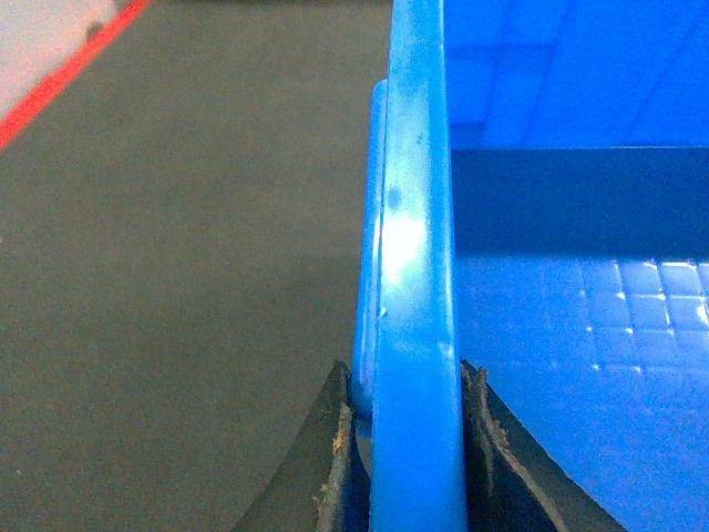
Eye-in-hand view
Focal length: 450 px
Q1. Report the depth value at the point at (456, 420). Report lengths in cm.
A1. That's 7.3 centimeters.

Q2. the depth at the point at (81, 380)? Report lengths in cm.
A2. Maybe 34.5 centimeters.

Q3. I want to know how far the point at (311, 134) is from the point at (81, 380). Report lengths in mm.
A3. roughly 375 millimeters

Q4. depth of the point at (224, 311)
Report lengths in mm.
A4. Depth: 380 millimeters.

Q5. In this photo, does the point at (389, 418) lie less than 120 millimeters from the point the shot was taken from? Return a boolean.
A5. true

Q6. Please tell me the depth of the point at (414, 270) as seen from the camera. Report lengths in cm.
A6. The point at (414, 270) sits about 8.7 centimeters away.

